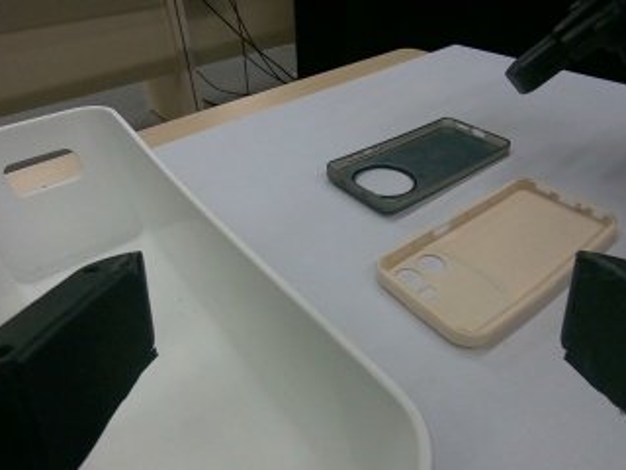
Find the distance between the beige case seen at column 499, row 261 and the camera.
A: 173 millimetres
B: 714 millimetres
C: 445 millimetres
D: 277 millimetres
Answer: D
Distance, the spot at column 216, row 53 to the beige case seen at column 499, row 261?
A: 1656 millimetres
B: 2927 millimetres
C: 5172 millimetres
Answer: A
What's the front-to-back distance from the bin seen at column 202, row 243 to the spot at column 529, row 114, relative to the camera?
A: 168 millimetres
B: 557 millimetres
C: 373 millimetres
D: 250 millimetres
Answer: D
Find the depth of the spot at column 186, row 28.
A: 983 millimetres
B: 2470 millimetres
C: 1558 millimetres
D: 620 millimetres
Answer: C
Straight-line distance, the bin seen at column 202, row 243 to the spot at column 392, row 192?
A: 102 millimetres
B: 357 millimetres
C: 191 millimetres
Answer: C
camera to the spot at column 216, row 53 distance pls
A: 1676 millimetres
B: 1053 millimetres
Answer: A
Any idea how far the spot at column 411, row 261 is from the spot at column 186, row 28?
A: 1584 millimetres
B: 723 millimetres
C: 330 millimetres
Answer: A
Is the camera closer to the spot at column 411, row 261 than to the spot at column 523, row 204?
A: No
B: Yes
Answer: B
